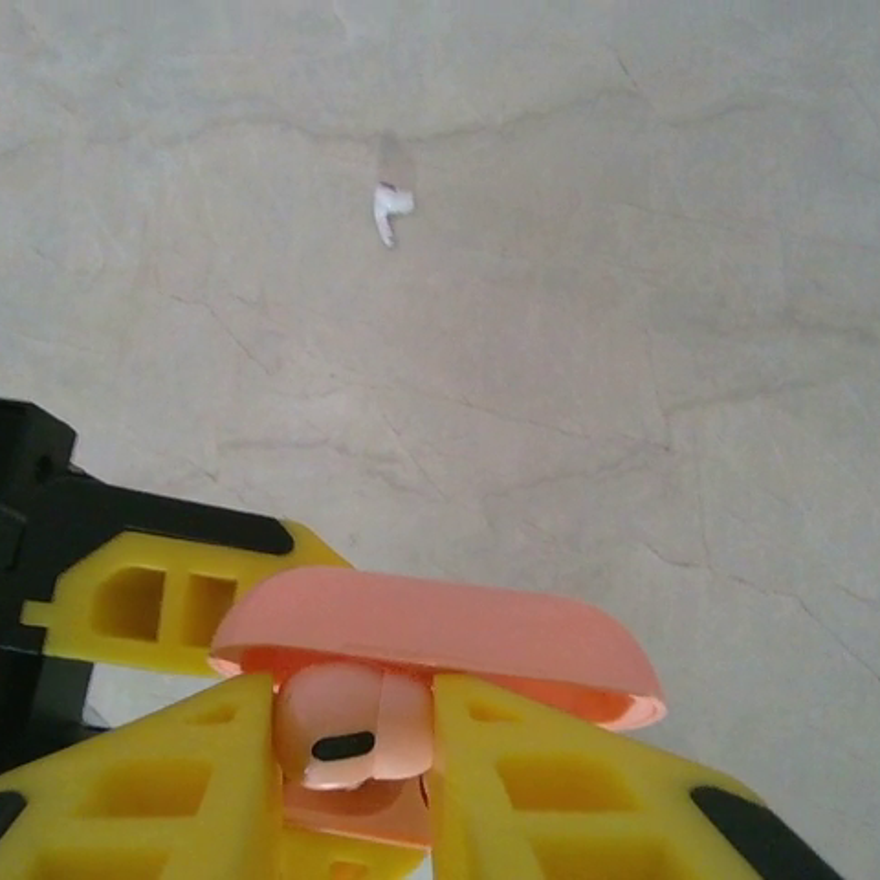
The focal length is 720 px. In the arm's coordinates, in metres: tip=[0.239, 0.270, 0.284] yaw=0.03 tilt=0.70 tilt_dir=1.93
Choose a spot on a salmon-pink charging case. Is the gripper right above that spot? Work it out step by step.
Salmon-pink charging case: at (442, 646)
Where the gripper would land: (353, 714)
Gap right in the image ~ 0.012 m
Gap up in the image ~ 0.009 m
Image right, in the arm's axes = (cos(yaw), sin(yaw)) = (cos(0.03), sin(0.03)) = (1.000, 0.030)
Image up, in the arm's axes = (-sin(yaw), cos(yaw)) = (-0.030, 1.000)
Move = gap right * image right + gap up * image up = 0.012 * (1.000, 0.030) + 0.009 * (-0.030, 1.000) = (0.012, 0.009) m
Goal = tip + move = (0.239, 0.270) + (0.012, 0.009) = (0.251, 0.279) m
Distance to move = sqrt(0.012**2 + 0.009**2) = 0.015 m
Lined up (within 0.02 m)? 0.015 < 0.02, so yes
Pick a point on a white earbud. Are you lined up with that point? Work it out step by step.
White earbud: at (389, 202)
Where the gripper would land: (353, 714)
Gap right in the image ~ -0.046 m, ignoring height (the point only appears right of the landing spot because of the viewpoint)
Gap up in the image ~ 0.217 m
Image right, in the arm's axes = (cos(yaw), sin(yaw)) = (cos(0.03), sin(0.03)) = (1.000, 0.030)
Image up, in the arm's axes = (-sin(yaw), cos(yaw)) = (-0.030, 1.000)
Move = gap right * image right + gap up * image up = -0.046 * (1.000, 0.030) + 0.217 * (-0.030, 1.000) = (-0.053, 0.216) m
Goal = tip + move = (0.239, 0.270) + (-0.053, 0.216) = (0.186, 0.486) m
Distance to move = sqrt((-0.053)**2 + 0.216**2) = 0.222 m
Lined up (within 0.02 m)? 0.222 >= 0.02, so no
